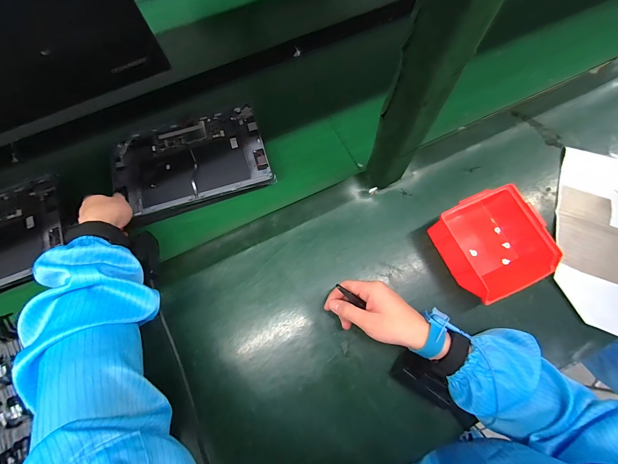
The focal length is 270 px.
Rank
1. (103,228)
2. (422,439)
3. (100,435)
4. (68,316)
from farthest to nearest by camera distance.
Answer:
(422,439), (103,228), (68,316), (100,435)

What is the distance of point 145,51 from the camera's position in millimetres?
446

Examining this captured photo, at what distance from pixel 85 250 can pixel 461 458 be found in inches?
20.16

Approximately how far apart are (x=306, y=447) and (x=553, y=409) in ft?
0.97

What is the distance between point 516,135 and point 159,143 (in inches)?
25.04

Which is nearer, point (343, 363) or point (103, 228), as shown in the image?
point (103, 228)

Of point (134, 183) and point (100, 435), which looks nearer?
point (100, 435)

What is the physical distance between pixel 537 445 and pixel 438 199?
0.34m

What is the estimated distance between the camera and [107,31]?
396mm

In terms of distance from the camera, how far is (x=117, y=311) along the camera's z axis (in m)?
0.28

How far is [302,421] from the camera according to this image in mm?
369

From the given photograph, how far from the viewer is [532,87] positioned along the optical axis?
578mm

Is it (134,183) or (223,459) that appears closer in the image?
(223,459)

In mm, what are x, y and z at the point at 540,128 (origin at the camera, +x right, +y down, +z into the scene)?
(424, -189, 497)

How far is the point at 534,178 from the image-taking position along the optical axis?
0.47 meters

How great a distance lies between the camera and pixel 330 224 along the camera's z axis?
1.439ft

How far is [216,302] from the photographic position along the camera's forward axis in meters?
0.42

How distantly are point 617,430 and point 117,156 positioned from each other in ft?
2.43

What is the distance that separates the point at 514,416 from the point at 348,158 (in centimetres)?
42.1

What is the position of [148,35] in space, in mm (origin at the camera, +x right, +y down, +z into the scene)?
(-257, -315, 435)

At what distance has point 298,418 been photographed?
37.0cm

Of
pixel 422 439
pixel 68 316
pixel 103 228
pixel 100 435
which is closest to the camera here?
pixel 100 435

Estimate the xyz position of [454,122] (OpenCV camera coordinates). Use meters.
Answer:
(0.295, -0.222, 0.551)
